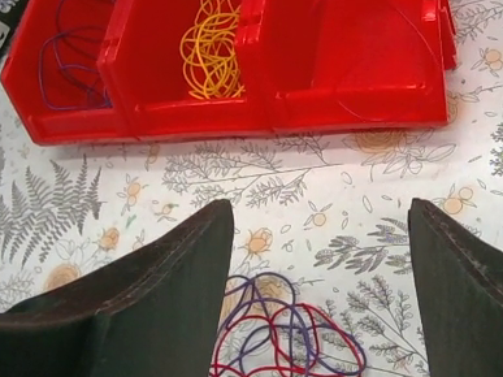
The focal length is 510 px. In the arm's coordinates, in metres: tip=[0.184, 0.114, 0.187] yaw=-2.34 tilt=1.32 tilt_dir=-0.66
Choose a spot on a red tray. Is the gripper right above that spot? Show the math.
Red tray: at (359, 56)
Where the gripper would land: (441, 296)
Offset right in the picture ≈ -0.045 m
Offset up in the picture ≈ 0.175 m
Picture right, in the arm's axes = (cos(yaw), sin(yaw)) = (cos(-2.34), sin(-2.34)) = (-0.696, -0.718)
Picture up, in the arm's axes = (-sin(yaw), cos(yaw)) = (0.718, -0.696)
Move = offset right × picture right + offset up × picture up = -0.045 × (-0.696, -0.718) + 0.175 × (0.718, -0.696) = (0.157, -0.089) m
Target = tip + move = (0.184, 0.114) + (0.157, -0.089) = (0.341, 0.025) m
Distance to move = √(0.157² + (-0.089)²) = 0.180 m
Lined up (within 0.02 m)? 0.180 ≥ 0.02, so no
